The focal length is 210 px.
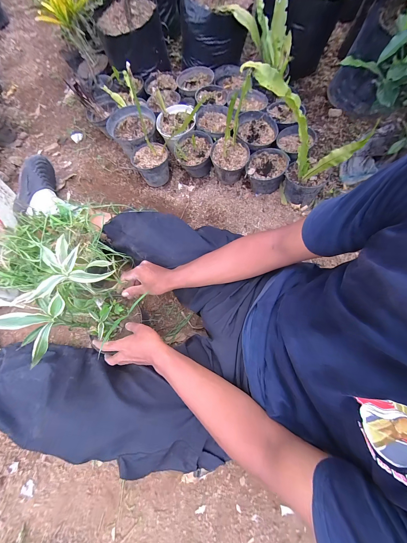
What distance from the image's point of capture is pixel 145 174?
74.3 centimetres

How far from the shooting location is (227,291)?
1.557 ft

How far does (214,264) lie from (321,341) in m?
0.248

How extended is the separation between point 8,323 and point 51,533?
532 millimetres

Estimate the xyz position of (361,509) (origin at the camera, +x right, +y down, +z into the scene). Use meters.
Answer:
(0.142, 0.213, 0.188)

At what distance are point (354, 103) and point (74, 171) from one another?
1.229m

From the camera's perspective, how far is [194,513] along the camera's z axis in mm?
482

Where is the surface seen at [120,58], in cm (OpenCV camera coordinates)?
(-36.5, -93.6, 88.9)

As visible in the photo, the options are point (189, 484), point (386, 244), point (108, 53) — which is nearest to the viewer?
point (386, 244)

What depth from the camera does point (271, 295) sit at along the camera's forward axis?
0.389 m

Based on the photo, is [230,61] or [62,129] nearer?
[230,61]

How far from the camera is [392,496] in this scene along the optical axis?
0.564 feet

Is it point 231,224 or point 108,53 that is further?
point 108,53

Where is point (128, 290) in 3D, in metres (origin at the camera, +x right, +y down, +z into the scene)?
(-0.183, 0.047, 0.509)

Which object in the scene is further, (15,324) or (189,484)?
(189,484)

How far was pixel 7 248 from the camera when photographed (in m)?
0.548

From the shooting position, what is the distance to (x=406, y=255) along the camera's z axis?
0.677 feet

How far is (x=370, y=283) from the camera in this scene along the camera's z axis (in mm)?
234

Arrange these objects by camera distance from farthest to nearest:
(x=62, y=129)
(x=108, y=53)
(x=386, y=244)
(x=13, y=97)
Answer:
1. (x=13, y=97)
2. (x=62, y=129)
3. (x=108, y=53)
4. (x=386, y=244)

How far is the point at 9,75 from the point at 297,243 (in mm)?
2015

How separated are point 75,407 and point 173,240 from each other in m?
0.427

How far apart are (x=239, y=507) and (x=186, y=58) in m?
1.552

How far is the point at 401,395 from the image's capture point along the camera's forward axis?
17.2 cm
